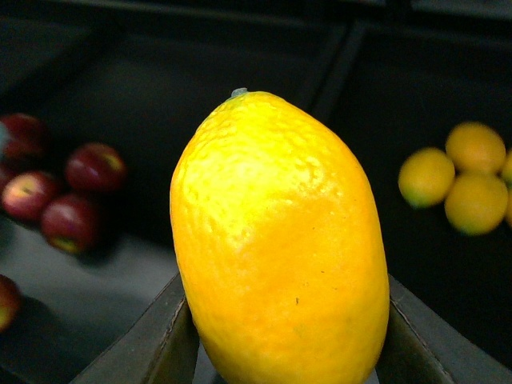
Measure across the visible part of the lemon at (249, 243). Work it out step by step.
Actual size ≈ 4.9 cm
Endpoints: (176, 255), (379, 224)
Apparent size = sqrt((379 - 176)^2 + (255 - 224)^2) = 205 px
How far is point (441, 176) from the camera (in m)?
0.40
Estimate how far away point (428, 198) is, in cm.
40.4
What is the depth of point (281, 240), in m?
0.06
